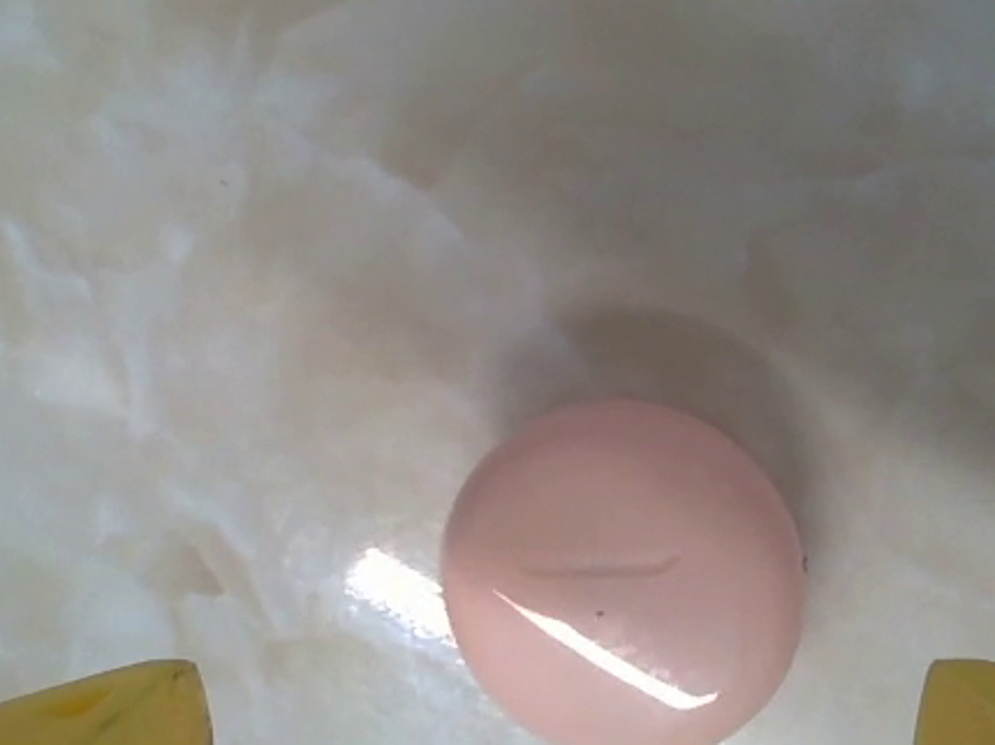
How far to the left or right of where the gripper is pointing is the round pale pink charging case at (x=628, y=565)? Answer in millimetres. 8 mm to the right.
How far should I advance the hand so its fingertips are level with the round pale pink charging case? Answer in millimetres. Approximately 24 mm.
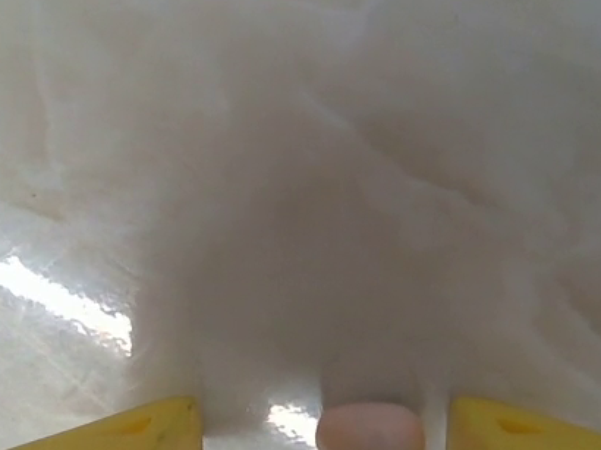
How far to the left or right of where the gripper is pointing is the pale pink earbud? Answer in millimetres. 7 mm to the right.
